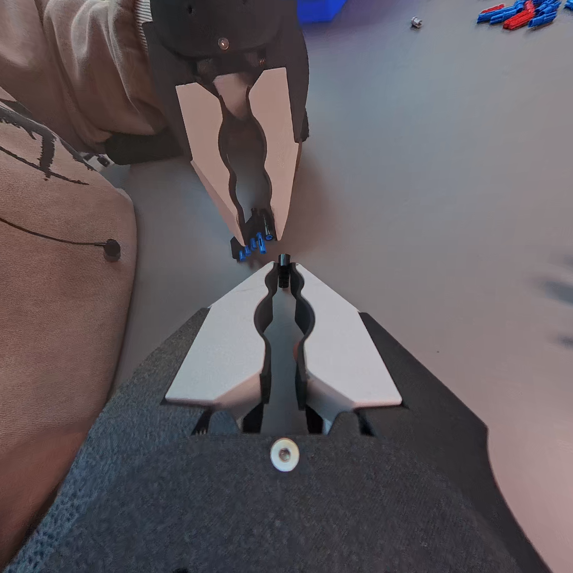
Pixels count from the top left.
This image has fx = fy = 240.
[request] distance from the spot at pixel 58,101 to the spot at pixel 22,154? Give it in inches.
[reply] 5.3
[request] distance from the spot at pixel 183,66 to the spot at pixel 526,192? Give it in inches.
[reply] 8.6
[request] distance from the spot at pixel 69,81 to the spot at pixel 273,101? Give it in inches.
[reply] 10.7
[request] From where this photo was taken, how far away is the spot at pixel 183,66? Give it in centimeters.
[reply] 14.2
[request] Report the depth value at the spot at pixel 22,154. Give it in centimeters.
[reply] 18.3
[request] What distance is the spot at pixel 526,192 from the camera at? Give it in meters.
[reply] 0.147
